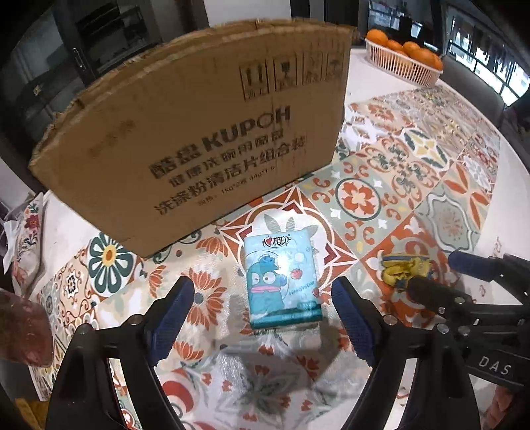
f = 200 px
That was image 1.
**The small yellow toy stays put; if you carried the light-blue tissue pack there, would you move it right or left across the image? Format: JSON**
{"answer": "right"}

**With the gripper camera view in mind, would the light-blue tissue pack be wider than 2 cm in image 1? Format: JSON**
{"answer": true}

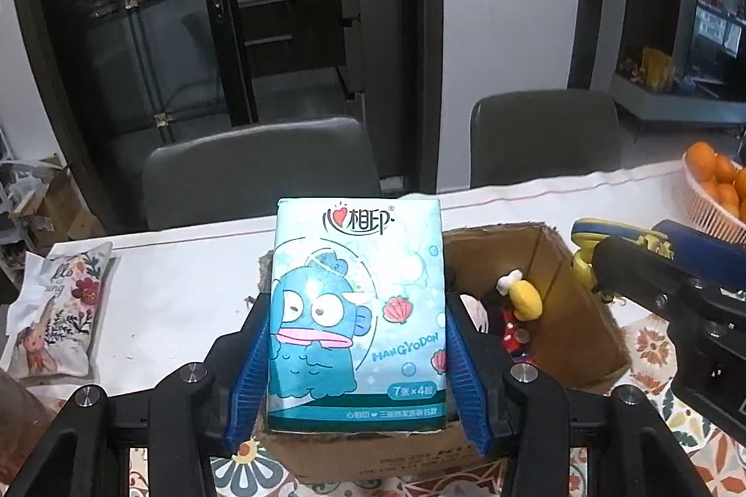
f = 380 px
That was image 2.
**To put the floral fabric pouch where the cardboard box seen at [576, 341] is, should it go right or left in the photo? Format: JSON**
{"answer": "right"}

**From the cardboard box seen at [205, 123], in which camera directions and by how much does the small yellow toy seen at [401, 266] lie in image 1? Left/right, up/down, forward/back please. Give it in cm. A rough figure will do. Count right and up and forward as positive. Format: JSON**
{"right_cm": 15, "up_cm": -10, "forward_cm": 3}

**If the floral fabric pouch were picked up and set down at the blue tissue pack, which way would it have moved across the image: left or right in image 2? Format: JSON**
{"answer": "right"}

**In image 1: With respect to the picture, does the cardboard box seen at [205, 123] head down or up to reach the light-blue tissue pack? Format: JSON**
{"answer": "down"}

